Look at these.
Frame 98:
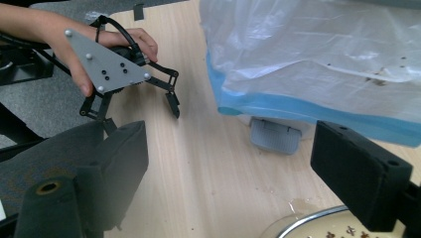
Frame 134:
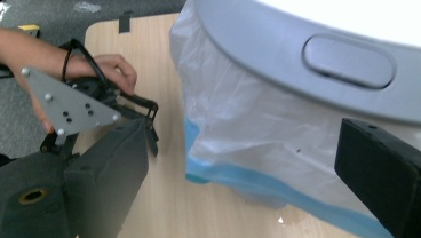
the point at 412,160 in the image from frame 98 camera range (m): 0.310
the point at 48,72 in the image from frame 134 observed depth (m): 0.289
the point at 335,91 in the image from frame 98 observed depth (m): 0.148
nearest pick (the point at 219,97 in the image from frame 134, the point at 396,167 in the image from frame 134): point at 396,167 in the image from frame 134
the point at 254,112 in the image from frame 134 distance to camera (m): 0.142
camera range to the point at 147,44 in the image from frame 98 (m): 0.305
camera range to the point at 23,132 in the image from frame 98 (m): 0.513
